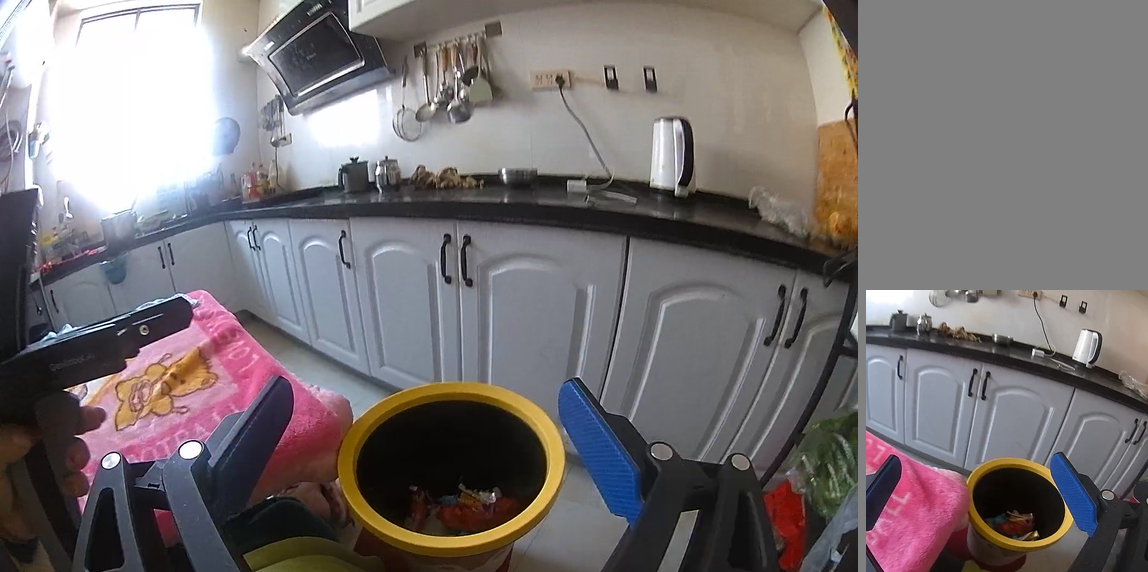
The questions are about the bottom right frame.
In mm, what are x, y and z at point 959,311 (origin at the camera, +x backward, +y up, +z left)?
(-1085, 858, 315)

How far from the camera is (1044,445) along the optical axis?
844mm

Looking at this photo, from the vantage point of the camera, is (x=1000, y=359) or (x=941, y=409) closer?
(x=1000, y=359)

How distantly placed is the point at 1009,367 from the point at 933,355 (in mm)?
349

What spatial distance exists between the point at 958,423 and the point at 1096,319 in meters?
1.142

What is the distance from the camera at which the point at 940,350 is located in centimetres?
69.1

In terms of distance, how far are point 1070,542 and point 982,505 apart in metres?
0.521

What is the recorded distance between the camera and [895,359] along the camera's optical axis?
750 millimetres

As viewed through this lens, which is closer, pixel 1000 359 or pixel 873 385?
pixel 1000 359

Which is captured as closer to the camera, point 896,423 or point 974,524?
point 974,524

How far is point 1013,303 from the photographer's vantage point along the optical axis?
1.022m

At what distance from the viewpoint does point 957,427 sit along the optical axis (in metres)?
0.877

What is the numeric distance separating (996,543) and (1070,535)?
2.087ft

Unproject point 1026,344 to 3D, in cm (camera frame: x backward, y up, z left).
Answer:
(-113.3, 57.1, -15.0)

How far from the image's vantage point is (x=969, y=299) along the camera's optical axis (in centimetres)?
103.3

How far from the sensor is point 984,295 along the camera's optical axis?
1.012 meters

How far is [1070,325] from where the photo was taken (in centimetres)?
103.9

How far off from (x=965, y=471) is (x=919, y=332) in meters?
0.930

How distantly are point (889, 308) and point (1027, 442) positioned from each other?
1593mm

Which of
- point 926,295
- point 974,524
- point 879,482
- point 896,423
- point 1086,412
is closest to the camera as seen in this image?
point 879,482

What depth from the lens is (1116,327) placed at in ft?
3.207

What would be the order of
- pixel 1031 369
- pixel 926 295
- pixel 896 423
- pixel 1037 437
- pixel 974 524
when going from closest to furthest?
pixel 974 524, pixel 1031 369, pixel 1037 437, pixel 896 423, pixel 926 295

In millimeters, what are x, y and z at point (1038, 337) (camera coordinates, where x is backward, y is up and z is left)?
(-1108, 614, -235)
